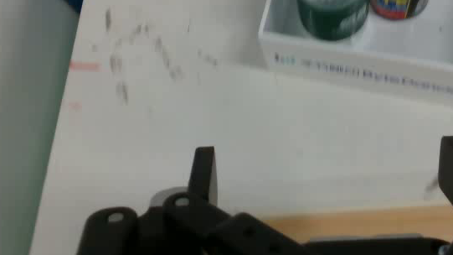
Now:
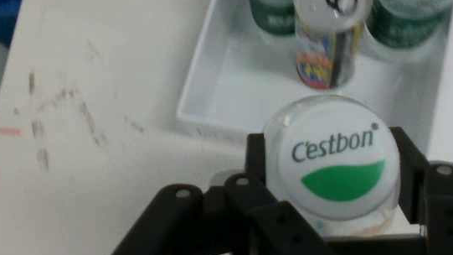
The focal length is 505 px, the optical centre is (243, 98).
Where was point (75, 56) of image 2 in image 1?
out of view
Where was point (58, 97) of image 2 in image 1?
[134, 33]
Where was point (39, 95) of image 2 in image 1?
[116, 31]
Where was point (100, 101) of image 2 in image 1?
[173, 36]
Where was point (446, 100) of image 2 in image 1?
out of view
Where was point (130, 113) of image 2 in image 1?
[203, 47]
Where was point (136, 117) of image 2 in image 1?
[210, 50]
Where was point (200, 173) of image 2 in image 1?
[274, 102]
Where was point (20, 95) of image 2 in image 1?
[97, 32]
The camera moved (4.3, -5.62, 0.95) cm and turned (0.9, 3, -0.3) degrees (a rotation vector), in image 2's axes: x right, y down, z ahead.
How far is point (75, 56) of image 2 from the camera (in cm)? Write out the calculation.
In image 1: out of view, so can't triangulate
Depth by eye: about 50.1 cm
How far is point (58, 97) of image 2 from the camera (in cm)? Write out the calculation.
In image 1: (134, 33)
Lens distortion: small
Corrected for the turn = (134, 33) rotated by (-0.9, -3, 0.3) degrees = (107, 40)
Disparity in y = 40 - 97 = -57 px
Pixels from centre = 40 - 98 = -58 px
Depth = (focal length * move down - pixels from centre * move ahead) / disparity = (505 * (-5.62) - (-58) * 0.95) / (-57) = (-2838.1 - (-55.1)) / (-57) = -2783 / (-57) = 48.8 cm
